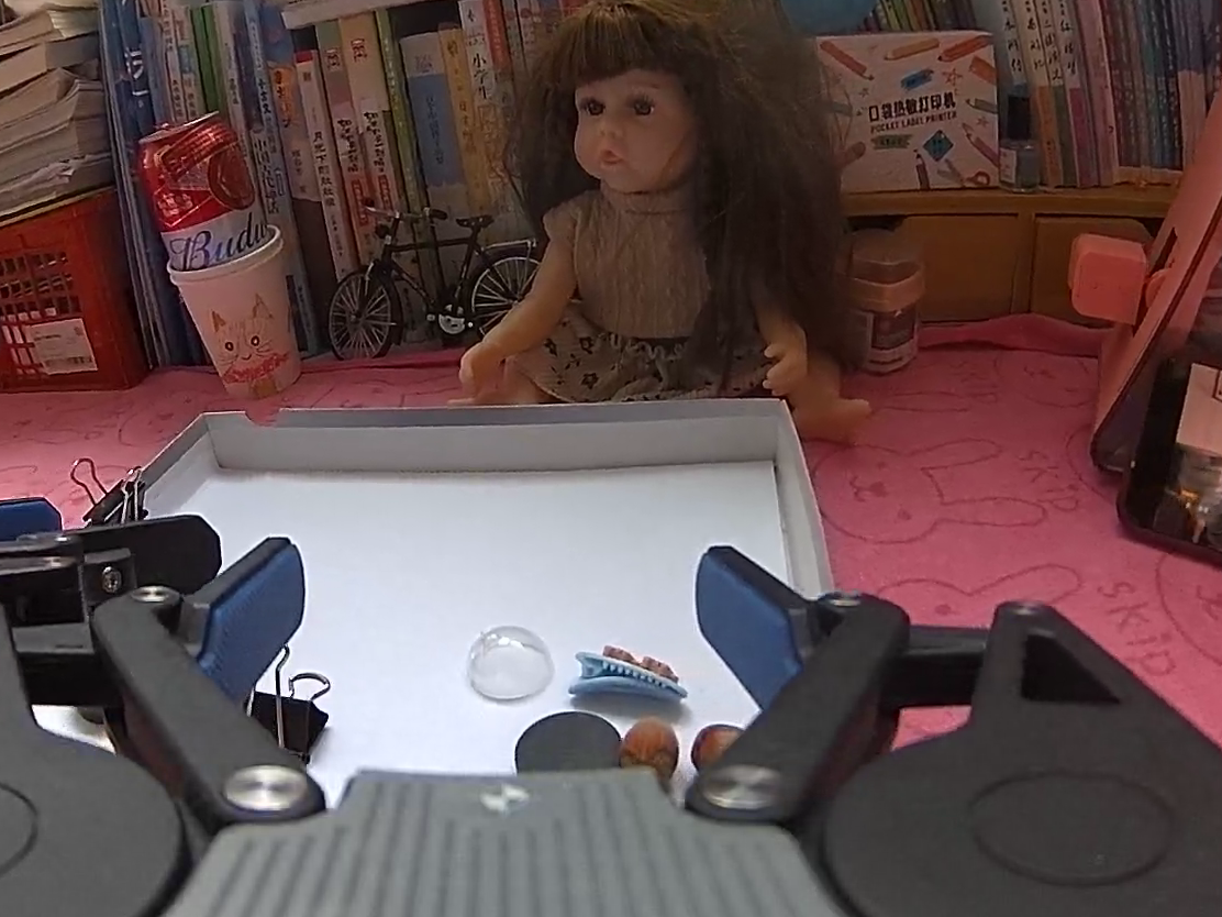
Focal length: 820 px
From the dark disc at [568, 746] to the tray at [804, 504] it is 13 cm.
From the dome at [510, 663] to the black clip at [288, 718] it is 8 cm.
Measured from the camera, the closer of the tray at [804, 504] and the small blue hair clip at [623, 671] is the small blue hair clip.
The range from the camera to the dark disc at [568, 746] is 23 cm.
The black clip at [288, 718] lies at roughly 25 cm from the camera.
